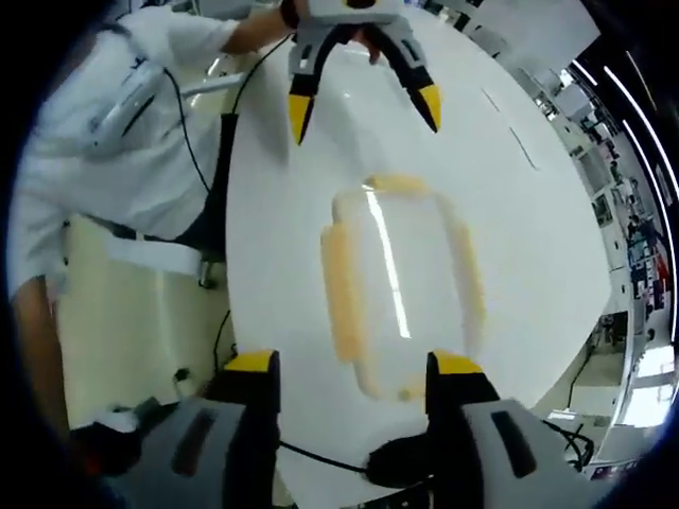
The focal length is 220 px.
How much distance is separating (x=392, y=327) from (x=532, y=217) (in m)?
0.334

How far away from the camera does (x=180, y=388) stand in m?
0.660

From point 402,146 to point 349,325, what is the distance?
0.224 m

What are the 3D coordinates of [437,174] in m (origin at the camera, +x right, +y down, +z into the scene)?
(0.112, -0.108, 0.260)

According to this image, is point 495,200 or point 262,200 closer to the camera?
point 262,200

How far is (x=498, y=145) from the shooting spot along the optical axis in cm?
33.1

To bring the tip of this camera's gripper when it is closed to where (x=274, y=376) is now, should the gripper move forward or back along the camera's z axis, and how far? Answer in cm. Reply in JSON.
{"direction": "back", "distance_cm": 4.3}

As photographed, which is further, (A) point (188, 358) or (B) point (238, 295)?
(A) point (188, 358)

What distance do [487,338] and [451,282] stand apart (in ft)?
0.290

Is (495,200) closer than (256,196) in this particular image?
No

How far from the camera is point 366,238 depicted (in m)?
0.213

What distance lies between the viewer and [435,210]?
0.792 ft

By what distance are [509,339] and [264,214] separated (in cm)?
32.7

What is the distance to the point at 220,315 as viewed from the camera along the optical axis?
2.628ft

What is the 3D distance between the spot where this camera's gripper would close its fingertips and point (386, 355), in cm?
7.3

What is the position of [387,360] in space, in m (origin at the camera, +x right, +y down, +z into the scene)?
(0.033, 0.093, 0.188)

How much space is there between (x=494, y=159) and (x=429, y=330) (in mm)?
325

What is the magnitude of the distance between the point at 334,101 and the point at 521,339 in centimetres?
42.7

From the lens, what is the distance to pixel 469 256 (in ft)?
0.776

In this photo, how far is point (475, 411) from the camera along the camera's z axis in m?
0.050

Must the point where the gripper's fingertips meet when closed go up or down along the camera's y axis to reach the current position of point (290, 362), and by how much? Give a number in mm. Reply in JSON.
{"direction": "down", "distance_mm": 33}

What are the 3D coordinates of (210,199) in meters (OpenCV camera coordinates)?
(-0.327, -0.136, 0.434)

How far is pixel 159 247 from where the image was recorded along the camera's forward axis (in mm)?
306

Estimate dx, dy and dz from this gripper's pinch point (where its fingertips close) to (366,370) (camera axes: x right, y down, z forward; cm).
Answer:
(0.2, 4.5, 5.4)

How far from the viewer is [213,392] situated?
6.2cm

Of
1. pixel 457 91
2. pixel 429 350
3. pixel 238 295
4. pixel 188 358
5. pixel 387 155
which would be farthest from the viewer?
pixel 188 358

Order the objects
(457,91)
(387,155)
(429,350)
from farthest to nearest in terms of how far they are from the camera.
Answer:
(457,91) > (387,155) > (429,350)
